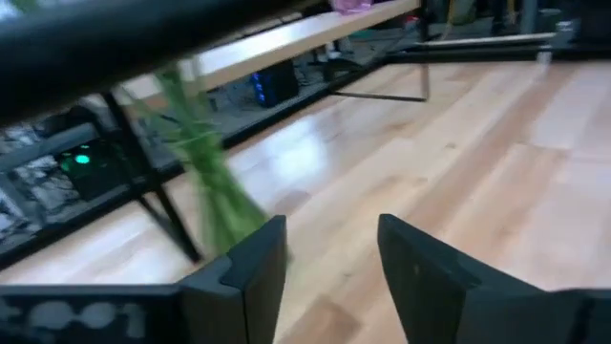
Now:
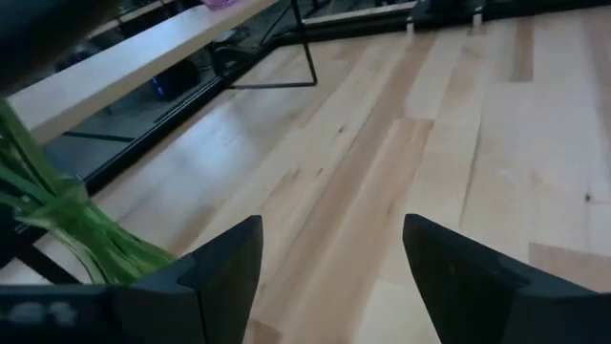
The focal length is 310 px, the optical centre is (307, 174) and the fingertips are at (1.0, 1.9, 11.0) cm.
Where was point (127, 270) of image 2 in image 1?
[231, 223]
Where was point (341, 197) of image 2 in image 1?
[444, 208]
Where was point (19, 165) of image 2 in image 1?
[183, 99]
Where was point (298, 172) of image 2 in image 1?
[398, 178]
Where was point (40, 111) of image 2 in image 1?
[193, 73]
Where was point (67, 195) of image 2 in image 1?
[205, 135]
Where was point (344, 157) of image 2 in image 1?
[451, 171]
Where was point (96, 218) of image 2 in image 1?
[218, 163]
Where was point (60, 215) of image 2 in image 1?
[195, 151]
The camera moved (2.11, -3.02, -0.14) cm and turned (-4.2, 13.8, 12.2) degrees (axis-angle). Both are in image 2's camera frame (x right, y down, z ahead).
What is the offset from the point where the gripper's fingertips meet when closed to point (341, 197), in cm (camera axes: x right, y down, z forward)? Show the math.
Match in image 1: (444, 208)
Lens distortion: small
With the camera's turn undone = (444, 208) rotated by (4.2, -13.8, -12.2) degrees = (364, 164)
Disparity in y = 164 - 197 = -33 px
Pixels from centre = 164 - 174 = -10 px
Depth = (focal length * move down - pixels from centre * move ahead) / disparity = (310 * (-3.02) - (-10) * (-0.14)) / (-33) = (-936.2 - 1.4) / (-33) = -937.6 / (-33) = 28.4 cm
Right of the camera = (x - centre x) * depth / focal length = (341 - 307) * 28.4 / 310 = 3.1 cm
Down from the camera = (y - centre y) * depth / focal length = (197 - 174) * 28.4 / 310 = 2.1 cm
Offset = (right, down, depth) - fingertips = (3.1, 2.1, 28.4) - (1.0, 1.9, 11.0) = (2.1, 0.2, 17.4) cm
Between the fingers? no
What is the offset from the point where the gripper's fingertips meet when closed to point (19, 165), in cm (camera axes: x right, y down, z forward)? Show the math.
Match in image 1: (183, 99)
Lens distortion: small
With the camera's turn undone = (183, 99) rotated by (4.2, -13.8, -12.2) degrees = (63, 103)
Disparity in y = 103 - 165 = -62 px
Pixels from centre = 103 - 174 = -71 px
Depth = (focal length * move down - pixels from centre * move ahead) / disparity = (310 * (-3.02) - (-71) * (-0.14)) / (-62) = (-936.2 - 9.94) / (-62) = -946.14 / (-62) = 15.3 cm
Right of the camera ~ -14.4 cm
Down from the camera ~ -0.5 cm
Offset = (right, down, depth) - fingertips = (-14.4, -0.5, 15.3) - (1.0, 1.9, 11.0) = (-15.4, -2.4, 4.3) cm
Between the fingers? no
